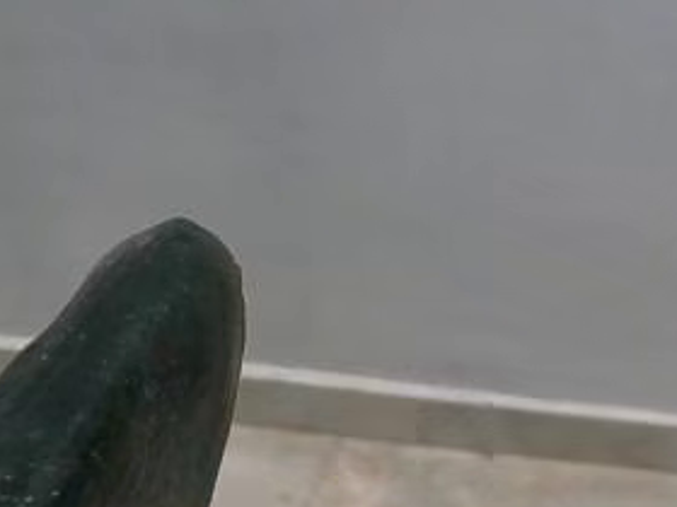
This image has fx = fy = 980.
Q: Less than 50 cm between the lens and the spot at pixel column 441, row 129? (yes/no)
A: No
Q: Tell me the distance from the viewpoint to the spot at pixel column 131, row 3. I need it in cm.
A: Roughly 94.4 cm.
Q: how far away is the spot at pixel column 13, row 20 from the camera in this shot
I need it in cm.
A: The depth is 97.7 cm.
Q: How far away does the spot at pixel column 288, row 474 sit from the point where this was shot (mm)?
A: It's roughly 1178 mm from the lens.
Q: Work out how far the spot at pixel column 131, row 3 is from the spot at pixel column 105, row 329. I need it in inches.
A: roughly 35.9 in
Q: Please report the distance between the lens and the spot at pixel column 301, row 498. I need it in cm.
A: Roughly 114.8 cm from the viewpoint.
